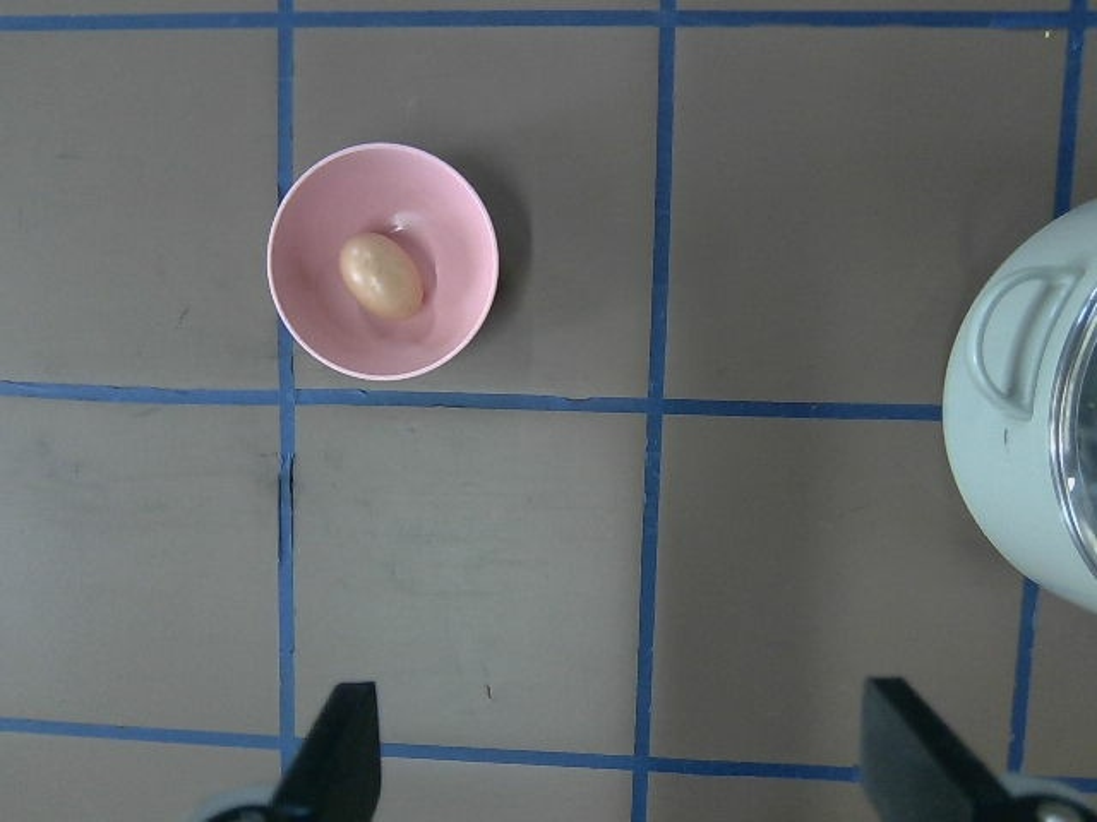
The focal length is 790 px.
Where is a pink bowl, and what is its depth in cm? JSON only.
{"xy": [389, 189], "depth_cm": 48.1}
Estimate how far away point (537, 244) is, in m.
0.502
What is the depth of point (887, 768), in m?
0.135
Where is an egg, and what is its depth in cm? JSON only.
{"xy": [379, 273], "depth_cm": 49.3}
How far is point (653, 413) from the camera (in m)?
0.506
